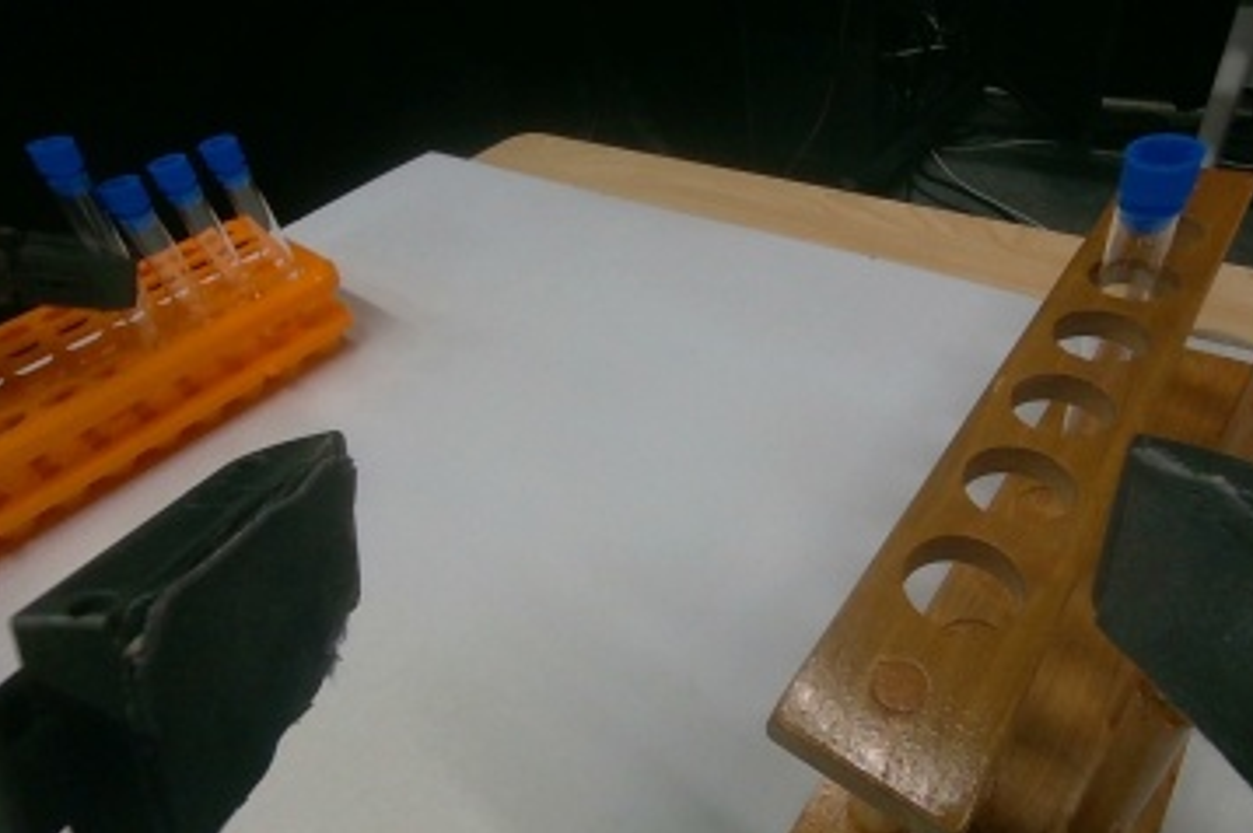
physical length of the blue cap at <1163, 155>: 0.9 inches.
depth order the blue cap at <1163, 155> vs the test tube at <57, 159> - farther: The test tube.
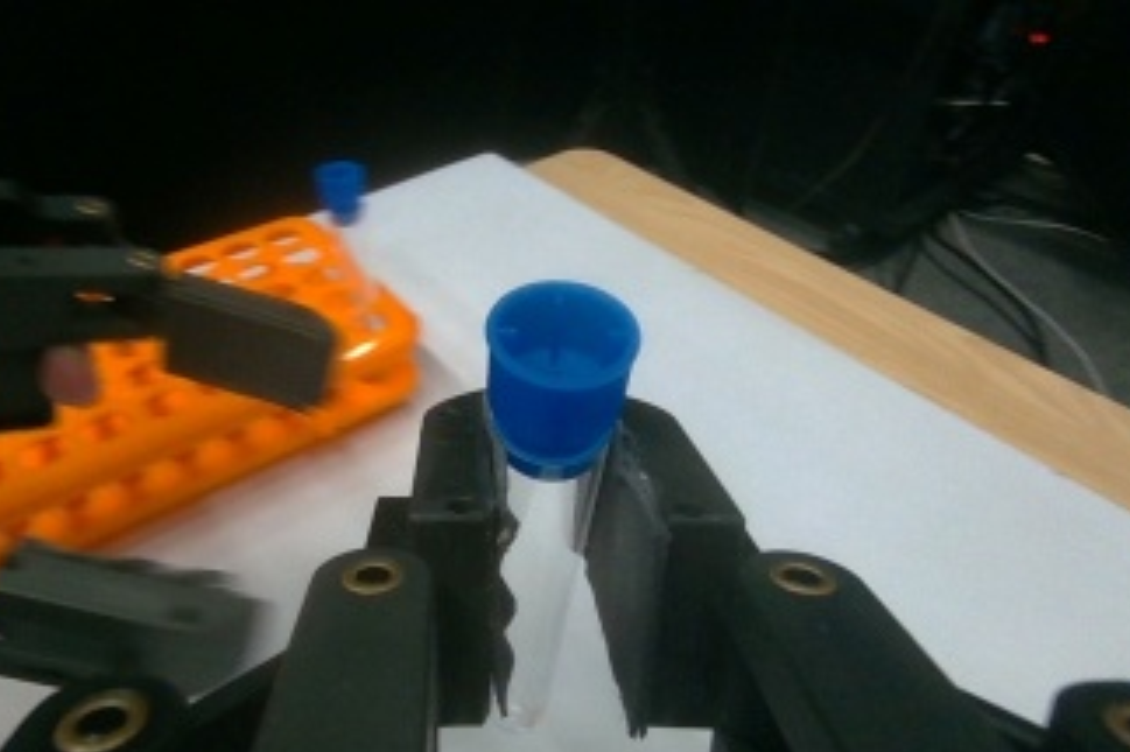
depth order the orange rack vs the blue cap at <558, 327> - farther: The orange rack.
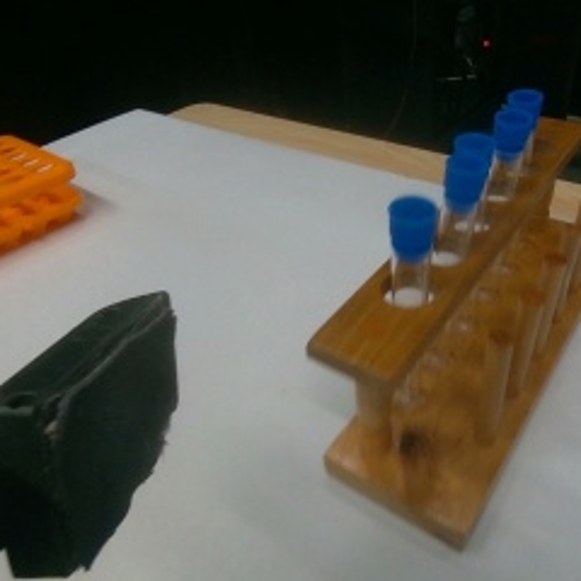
depth order the wooden tube rack at <449, 361> vs the blue stopper at <466, 170> - farther: The wooden tube rack.
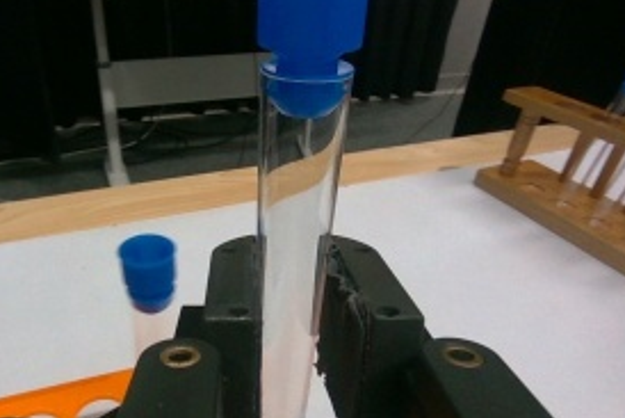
depth order the blue cap at <149, 250> vs the blue-capped tube at <309, 17> - farther: The blue cap.
